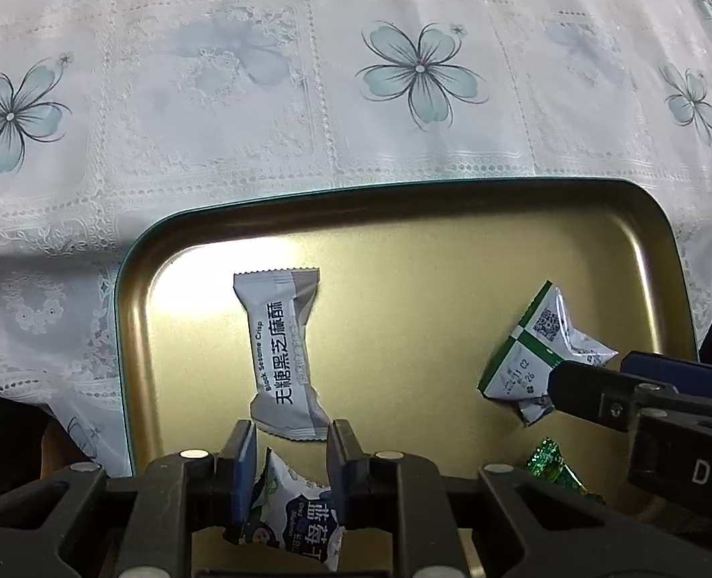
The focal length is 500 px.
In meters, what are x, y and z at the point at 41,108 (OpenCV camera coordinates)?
(-0.183, -0.112, 0.242)

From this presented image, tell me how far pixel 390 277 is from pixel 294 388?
77 mm

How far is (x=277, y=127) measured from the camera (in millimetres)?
263

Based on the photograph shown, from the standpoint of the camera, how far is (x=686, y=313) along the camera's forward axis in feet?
0.824

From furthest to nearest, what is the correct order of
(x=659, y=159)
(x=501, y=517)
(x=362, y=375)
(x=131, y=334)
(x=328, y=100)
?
(x=659, y=159) > (x=328, y=100) > (x=362, y=375) > (x=131, y=334) > (x=501, y=517)

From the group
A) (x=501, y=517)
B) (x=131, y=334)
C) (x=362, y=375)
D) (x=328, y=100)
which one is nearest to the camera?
(x=501, y=517)

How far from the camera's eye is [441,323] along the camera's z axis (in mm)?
256

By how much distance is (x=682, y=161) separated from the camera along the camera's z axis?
1.032 ft

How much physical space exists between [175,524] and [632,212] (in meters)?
0.301

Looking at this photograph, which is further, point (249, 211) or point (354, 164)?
point (354, 164)

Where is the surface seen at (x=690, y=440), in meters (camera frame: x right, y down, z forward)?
(0.086, 0.036, 0.101)

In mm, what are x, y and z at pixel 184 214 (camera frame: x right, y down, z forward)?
(-75, -34, 210)

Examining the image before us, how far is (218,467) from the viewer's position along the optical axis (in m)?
0.106

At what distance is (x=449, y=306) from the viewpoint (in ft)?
0.845

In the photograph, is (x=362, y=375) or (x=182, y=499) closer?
(x=182, y=499)

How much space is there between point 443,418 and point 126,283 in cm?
16.8

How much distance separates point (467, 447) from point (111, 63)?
0.299m

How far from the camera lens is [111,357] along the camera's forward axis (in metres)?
0.264

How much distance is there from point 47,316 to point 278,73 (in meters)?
0.203

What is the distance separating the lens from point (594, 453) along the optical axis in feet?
0.854

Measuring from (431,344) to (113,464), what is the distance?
18.9 cm

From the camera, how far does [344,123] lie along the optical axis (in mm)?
269

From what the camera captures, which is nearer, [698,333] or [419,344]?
[419,344]
